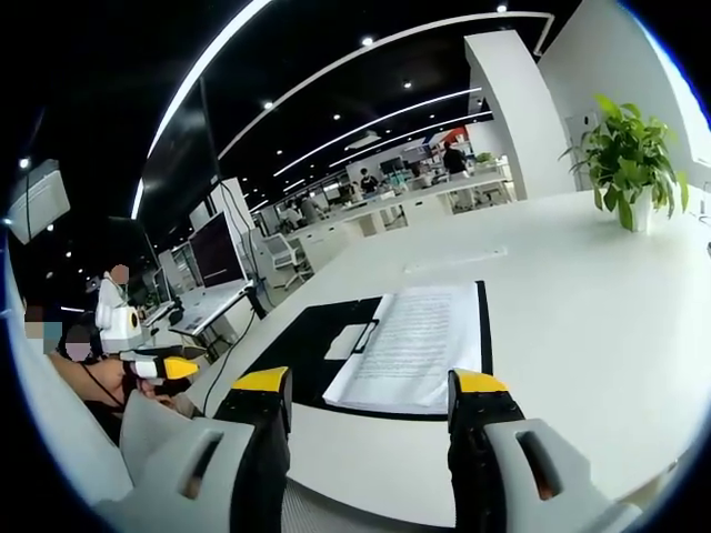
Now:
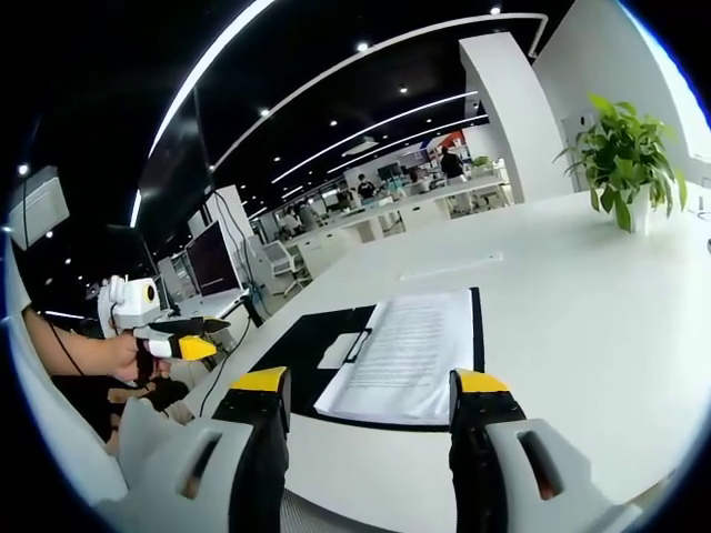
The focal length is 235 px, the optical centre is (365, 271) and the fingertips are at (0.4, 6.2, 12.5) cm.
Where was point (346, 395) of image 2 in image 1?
[354, 385]
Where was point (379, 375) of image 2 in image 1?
[388, 365]
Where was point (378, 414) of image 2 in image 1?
[387, 404]
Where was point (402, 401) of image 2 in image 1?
[412, 390]
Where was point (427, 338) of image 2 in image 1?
[434, 328]
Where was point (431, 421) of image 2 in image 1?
[441, 410]
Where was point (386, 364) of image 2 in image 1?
[394, 355]
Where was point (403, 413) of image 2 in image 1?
[413, 402]
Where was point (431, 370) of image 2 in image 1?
[440, 360]
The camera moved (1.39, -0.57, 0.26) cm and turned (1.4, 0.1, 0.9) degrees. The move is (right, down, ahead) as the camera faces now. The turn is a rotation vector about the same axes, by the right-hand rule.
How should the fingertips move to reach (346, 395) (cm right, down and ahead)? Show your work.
Same point in image 1: (354, 385)
Lens distortion: small
Corrected for the turn = (354, 385) rotated by (-1.4, -0.1, -0.9) degrees = (355, 392)
Shift in x = 355 - 346 = 9 px, too small to triangulate
Depth ≈ 29.9 cm
Right of the camera ≈ -2.8 cm
Down from the camera ≈ 17.6 cm
From the fingertips = (right, down, depth) - fingertips = (-2.8, 17.6, 29.9) - (0.4, 6.2, 12.5) = (-3.2, 11.4, 17.4) cm
Between the fingers? no
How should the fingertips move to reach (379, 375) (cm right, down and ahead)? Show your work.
Same point in image 1: (388, 365)
Lens distortion: small
Corrected for the turn = (388, 365) rotated by (-1.4, -0.1, -0.9) degrees = (389, 371)
Shift in x = 389 - 379 = 10 px
Pixels from centre = 389 - 365 = 24 px
Depth = (focal length * move right - pixels from centre * move ahead) / shift = (235 * 1.39 - 24 * 0.26) / 10 = (326.65 - 6.24) / 10 = 320.41 / 10 = 32.0 cm
Right of the camera ≈ 2.0 cm
Down from the camera ≈ 15.3 cm
From the fingertips = (right, down, depth) - fingertips = (2.0, 15.3, 32.0) - (0.4, 6.2, 12.5) = (1.6, 9.1, 19.5) cm
Between the fingers? no
